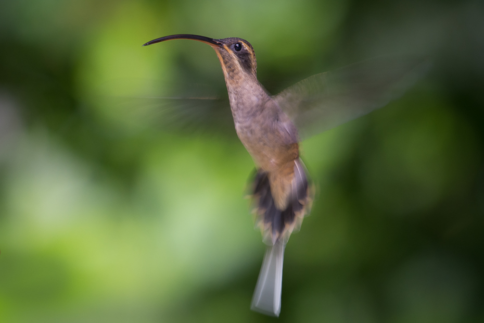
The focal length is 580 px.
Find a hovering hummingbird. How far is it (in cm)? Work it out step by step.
Pixel: (287, 130)
Edges: (251, 307), (311, 76)
Apparent size = sqrt((311 - 251)**2 + (307 - 76)**2) = 239 px
Real size ~ 10.8 cm
Distance = focal length * real size / apparent size = 580 * 10.8 / 239 = 26.2 cm
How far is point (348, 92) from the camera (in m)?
0.25
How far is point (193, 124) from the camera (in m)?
0.30
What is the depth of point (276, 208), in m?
0.31
